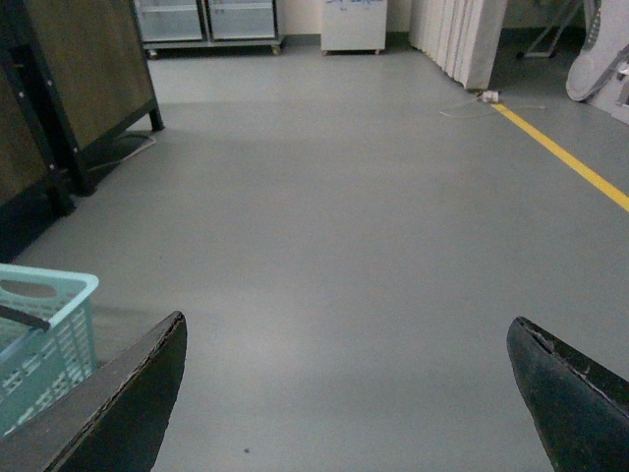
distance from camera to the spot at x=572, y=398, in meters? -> 0.077 m
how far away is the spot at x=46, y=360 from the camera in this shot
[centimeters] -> 57.3 cm
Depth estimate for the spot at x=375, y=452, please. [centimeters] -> 59.1 cm
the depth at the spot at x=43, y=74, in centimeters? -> 107.6 cm
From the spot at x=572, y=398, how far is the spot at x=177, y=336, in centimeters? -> 8.5 cm
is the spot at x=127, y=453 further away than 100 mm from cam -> Nope
